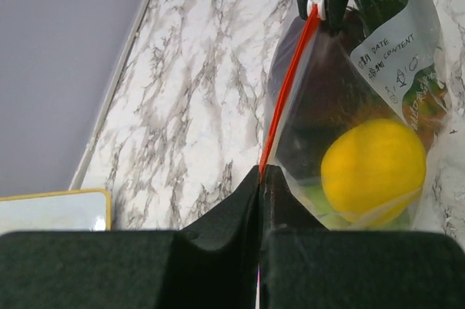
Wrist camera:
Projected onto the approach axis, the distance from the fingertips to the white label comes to 98 millimetres.
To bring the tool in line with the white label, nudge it right.
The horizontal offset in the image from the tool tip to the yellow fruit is 66 millimetres to the right.
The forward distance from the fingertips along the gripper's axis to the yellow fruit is 33 millimetres.
